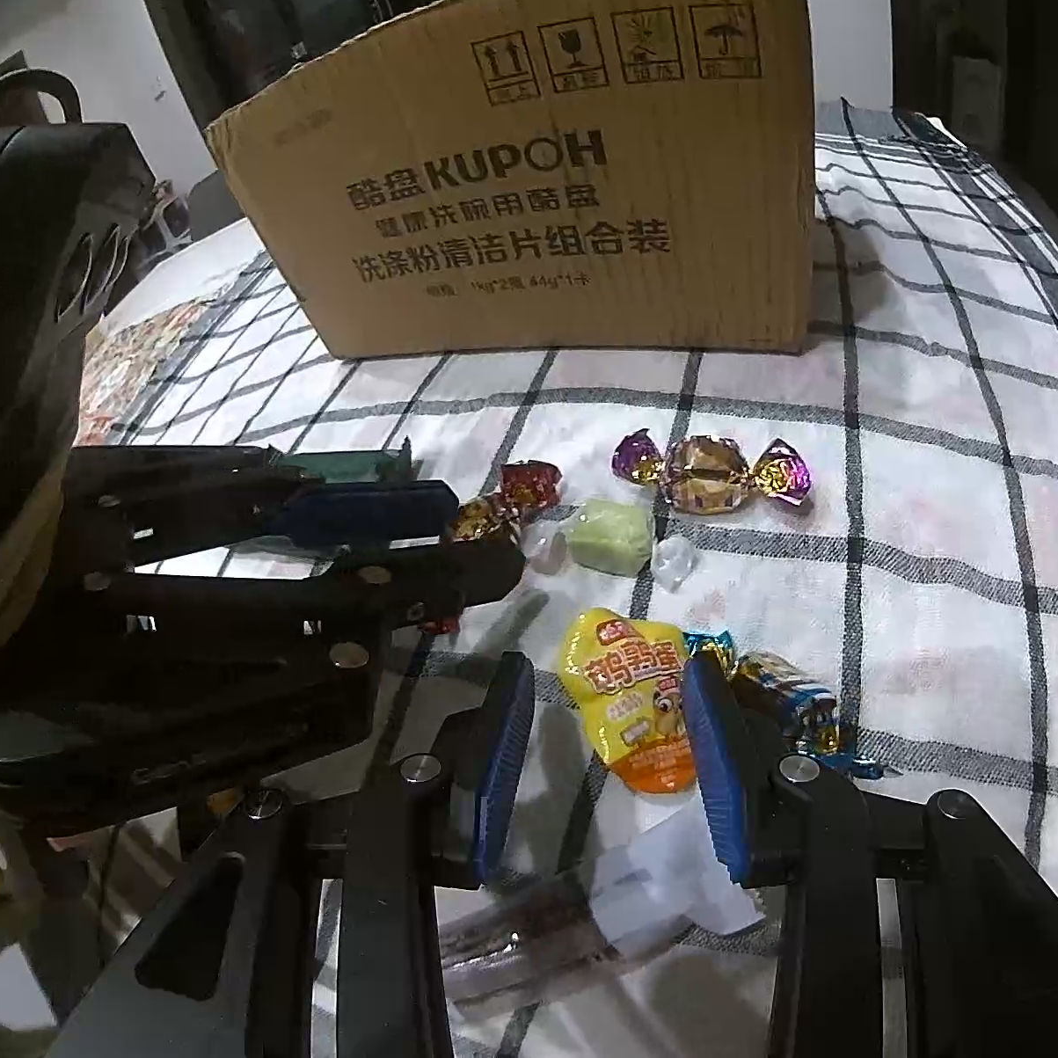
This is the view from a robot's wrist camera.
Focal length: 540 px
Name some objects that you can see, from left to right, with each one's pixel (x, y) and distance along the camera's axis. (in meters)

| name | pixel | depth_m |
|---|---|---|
| green wrapped candy | [604, 536] | 0.154 |
| clear plastic wrapper | [621, 908] | 0.094 |
| yellow snack packet | [623, 674] | 0.121 |
| purple gold wrapped candy | [701, 475] | 0.151 |

